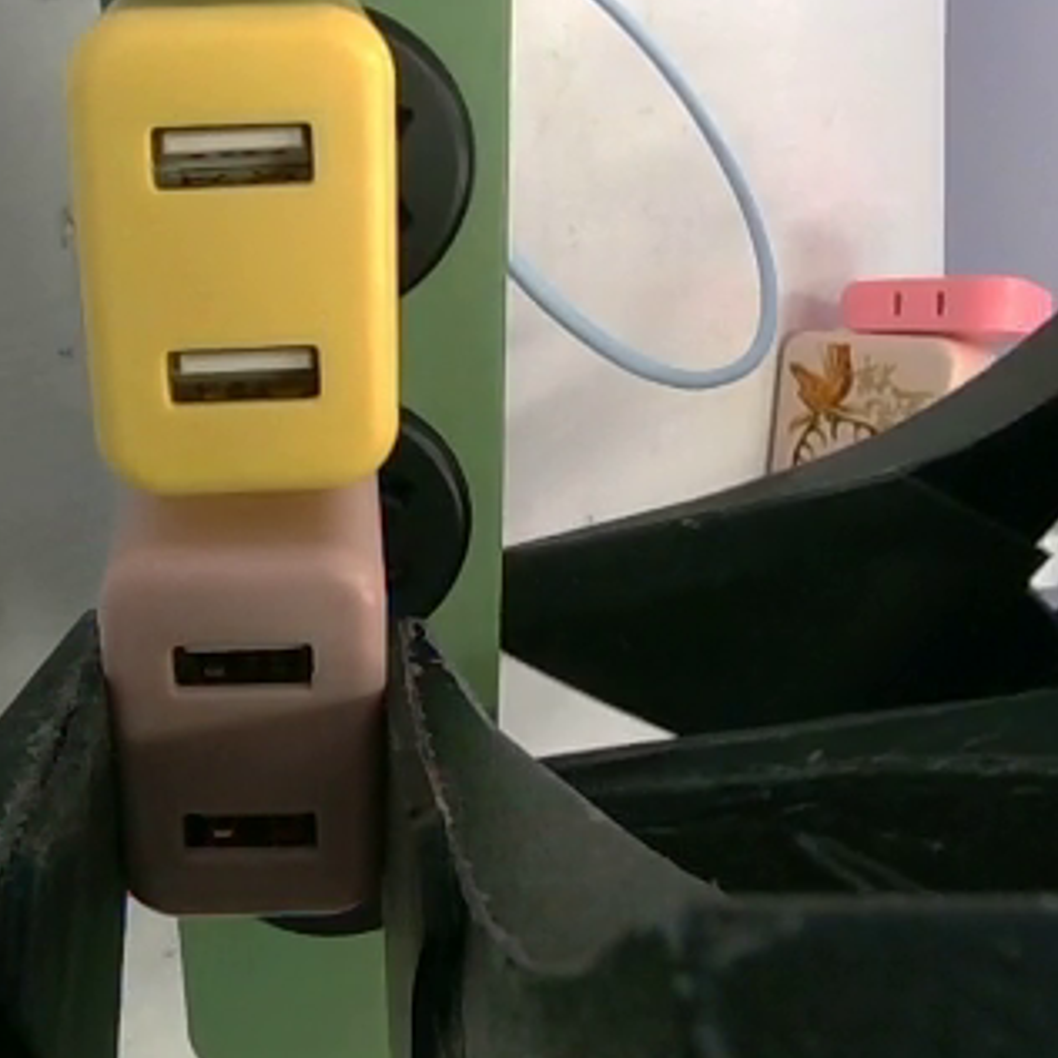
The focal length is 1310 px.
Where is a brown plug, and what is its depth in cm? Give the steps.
Position in the image: (242, 611)
Edges: (114, 710), (378, 694)
Size in pixels = sqrt((378 - 114)^2 + (710 - 694)^2) = 264 px
Actual size: about 2.4 cm
Depth = focal length * actual size / size in pixels = 1310 * 2.4 / 264 = 11.9 cm
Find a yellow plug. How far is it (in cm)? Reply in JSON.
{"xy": [232, 242], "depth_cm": 10.2}
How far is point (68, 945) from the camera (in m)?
0.09
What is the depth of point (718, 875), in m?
0.15
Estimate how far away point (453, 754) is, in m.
0.10
